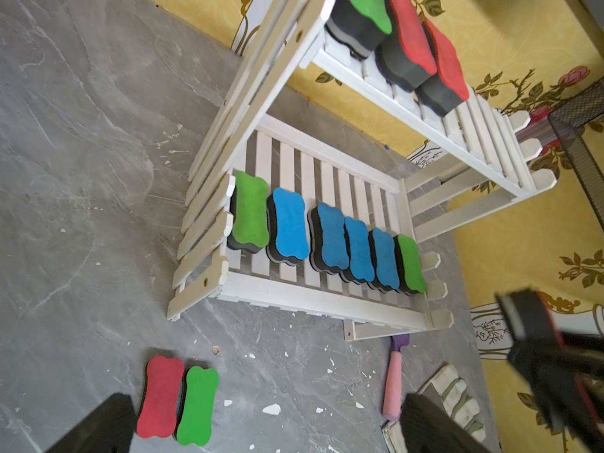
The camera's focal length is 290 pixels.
From the wrist cam's point of view, where is the green eraser at (x=194, y=429) relative to the gripper's aim, horizontally and vertically? Answer in mm. 73 mm left; 210 mm down
From the wrist cam's point of view, where is the pink handle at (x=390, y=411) relative to the gripper's aim, horizontally and vertically? Answer in mm. 199 mm right; 326 mm down
gripper to the outermost red eraser at (x=165, y=369): go left or go right? left
If we only count the gripper's forward direction, how far is the green eraser at (x=194, y=429) from the fingertips? Answer in mm. 127 mm
